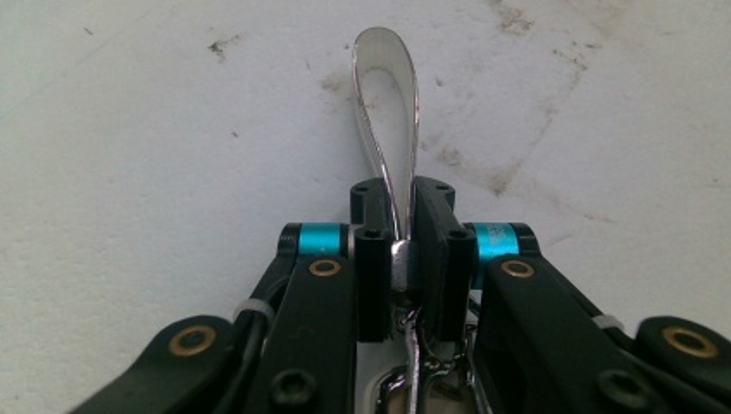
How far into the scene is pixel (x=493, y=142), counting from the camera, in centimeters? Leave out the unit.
12.4
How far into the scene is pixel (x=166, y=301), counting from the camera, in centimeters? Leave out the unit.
10.8
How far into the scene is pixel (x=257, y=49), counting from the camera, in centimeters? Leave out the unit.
14.6
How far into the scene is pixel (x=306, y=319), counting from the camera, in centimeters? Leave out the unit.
6.1
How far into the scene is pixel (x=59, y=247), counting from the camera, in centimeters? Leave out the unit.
11.6
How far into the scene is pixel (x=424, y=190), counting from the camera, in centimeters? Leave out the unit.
9.1
